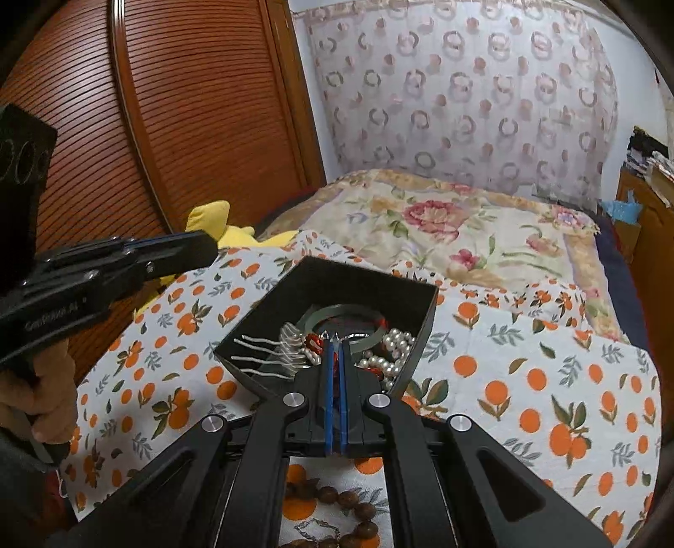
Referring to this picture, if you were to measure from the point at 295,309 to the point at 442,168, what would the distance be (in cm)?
189.7

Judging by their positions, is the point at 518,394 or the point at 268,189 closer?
the point at 518,394

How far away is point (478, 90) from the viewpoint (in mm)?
1166

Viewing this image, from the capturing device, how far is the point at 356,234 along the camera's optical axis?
0.897 metres

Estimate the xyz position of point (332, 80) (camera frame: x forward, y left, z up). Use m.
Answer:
(1.600, 0.026, 1.622)

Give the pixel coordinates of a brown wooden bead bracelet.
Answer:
(337, 506)

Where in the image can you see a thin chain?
(315, 530)

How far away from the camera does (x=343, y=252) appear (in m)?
0.687

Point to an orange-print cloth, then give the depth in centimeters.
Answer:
[526, 380], 16.3 centimeters

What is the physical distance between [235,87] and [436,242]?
3.157 feet

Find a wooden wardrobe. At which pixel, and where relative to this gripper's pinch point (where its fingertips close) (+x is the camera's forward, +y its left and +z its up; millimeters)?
[169,126], offset (463, 537, 545)

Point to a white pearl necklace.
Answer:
[392,350]

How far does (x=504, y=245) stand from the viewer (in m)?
0.737

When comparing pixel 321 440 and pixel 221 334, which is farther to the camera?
pixel 221 334

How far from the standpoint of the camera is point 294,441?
0.214 feet

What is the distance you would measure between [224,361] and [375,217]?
89.8 centimetres

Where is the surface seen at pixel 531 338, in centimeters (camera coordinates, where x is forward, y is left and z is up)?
(18.9, -18.5, -5.0)

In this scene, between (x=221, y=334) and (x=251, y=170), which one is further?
(x=251, y=170)

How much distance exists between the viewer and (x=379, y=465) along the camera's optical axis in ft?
0.480

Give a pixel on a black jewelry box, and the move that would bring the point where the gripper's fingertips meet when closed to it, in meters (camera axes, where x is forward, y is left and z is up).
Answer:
(370, 291), offset (0.097, -0.029, 0.031)

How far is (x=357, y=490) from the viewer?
13.5 cm

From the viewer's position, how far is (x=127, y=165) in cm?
54.5

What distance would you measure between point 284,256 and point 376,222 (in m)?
0.658
